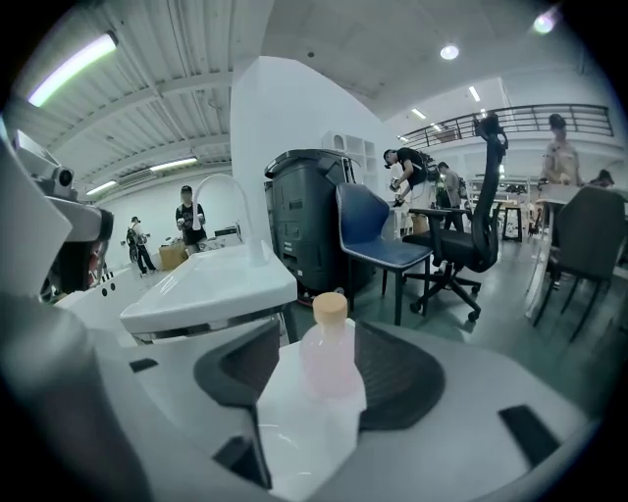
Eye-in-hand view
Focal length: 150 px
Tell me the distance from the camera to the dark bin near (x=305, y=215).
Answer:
33.1 inches
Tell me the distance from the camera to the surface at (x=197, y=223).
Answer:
17.5 inches
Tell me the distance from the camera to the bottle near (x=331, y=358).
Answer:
4.7 inches
